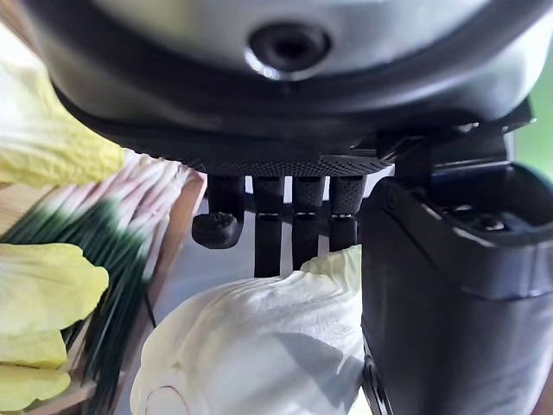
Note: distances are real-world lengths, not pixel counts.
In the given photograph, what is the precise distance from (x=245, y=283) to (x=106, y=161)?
0.277 metres

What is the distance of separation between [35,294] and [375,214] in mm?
318

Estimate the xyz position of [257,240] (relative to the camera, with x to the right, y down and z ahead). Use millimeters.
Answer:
(-16, 10, 141)

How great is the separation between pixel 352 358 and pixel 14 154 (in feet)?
0.974

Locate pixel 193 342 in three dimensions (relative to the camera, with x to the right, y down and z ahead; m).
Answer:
(-0.029, 0.037, 0.080)

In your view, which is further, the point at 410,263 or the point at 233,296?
the point at 233,296

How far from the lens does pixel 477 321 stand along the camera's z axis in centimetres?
4.0

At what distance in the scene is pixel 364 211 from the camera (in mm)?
68

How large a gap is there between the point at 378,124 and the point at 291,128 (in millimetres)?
16

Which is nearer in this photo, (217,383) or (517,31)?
(517,31)

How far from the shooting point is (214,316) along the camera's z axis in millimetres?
84

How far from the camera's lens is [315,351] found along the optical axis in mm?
81

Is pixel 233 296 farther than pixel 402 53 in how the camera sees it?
Yes

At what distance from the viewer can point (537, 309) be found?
0.038 m

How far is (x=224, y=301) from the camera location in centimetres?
8.8

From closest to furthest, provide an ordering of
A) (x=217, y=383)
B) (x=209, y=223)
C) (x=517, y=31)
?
1. (x=517, y=31)
2. (x=217, y=383)
3. (x=209, y=223)

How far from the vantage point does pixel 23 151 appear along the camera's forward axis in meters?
0.215

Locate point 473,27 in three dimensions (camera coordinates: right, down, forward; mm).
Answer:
(26, -27, 35)

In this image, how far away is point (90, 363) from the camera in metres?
0.401

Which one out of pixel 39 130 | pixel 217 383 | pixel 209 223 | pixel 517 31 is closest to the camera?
pixel 517 31

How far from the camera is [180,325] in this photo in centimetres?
8.6

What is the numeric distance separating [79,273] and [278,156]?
322 millimetres

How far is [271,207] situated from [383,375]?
3.57 inches
